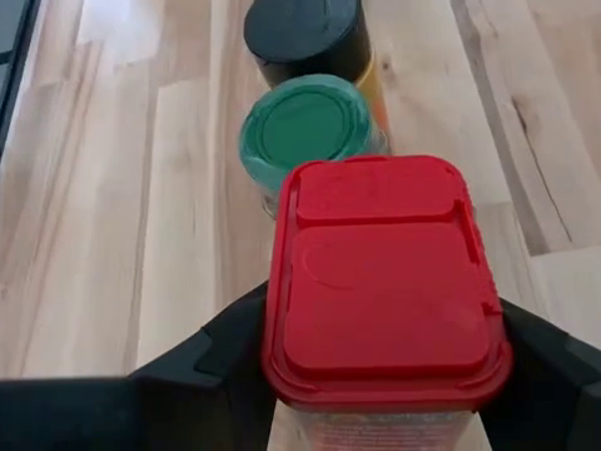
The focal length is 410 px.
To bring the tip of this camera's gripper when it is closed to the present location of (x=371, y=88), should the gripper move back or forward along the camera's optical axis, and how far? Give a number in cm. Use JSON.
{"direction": "forward", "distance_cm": 6.2}

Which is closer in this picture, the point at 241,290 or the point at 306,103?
the point at 306,103

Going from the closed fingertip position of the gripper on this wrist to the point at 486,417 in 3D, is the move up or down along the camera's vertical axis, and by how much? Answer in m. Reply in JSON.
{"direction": "down", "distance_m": 0.021}

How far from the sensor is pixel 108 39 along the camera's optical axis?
36.6 centimetres

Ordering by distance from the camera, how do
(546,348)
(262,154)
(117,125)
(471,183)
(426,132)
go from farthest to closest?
(117,125) > (426,132) > (471,183) > (262,154) > (546,348)

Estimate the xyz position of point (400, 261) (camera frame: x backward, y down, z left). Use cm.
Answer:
(-8.2, 0.7, -2.0)

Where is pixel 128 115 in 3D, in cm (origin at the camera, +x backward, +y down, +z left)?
(-32.1, -8.4, 13.0)

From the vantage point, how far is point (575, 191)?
198mm

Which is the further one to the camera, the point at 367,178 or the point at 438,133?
the point at 438,133

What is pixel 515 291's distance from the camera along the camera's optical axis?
0.623ft

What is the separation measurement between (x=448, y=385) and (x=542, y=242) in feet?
0.52

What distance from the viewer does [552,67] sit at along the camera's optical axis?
0.744 ft

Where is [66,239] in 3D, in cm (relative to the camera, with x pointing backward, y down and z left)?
(-29.3, 1.0, 16.1)

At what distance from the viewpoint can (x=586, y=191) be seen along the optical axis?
196mm

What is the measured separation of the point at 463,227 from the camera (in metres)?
0.09

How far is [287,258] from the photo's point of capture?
9.0cm

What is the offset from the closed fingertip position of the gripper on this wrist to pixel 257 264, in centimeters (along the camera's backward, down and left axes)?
(-13.2, 0.4, 4.5)

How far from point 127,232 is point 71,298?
0.177 feet

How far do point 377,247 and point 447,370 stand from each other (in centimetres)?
2.8

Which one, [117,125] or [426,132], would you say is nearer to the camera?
[426,132]

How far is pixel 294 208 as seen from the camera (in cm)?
9.8

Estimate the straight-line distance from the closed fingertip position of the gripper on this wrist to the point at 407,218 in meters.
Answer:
0.03

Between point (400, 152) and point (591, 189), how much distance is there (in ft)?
0.34

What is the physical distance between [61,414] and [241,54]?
12.17 inches

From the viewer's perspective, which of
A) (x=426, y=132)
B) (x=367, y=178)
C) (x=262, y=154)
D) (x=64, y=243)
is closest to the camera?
(x=367, y=178)

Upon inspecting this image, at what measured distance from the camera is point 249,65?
30.2cm

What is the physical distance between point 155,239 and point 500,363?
23.8 cm
